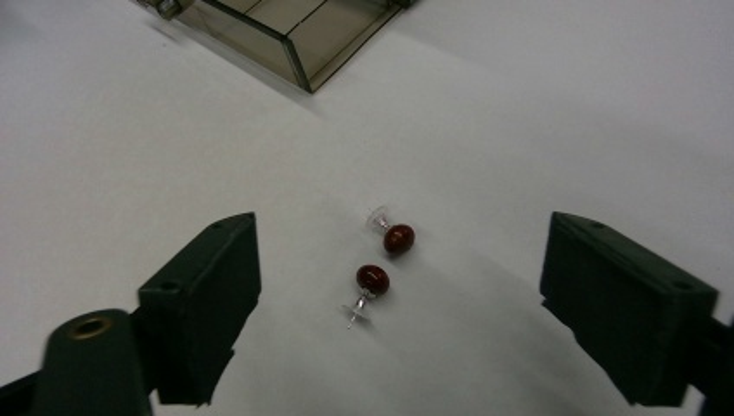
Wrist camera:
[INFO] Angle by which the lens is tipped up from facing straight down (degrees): 31°
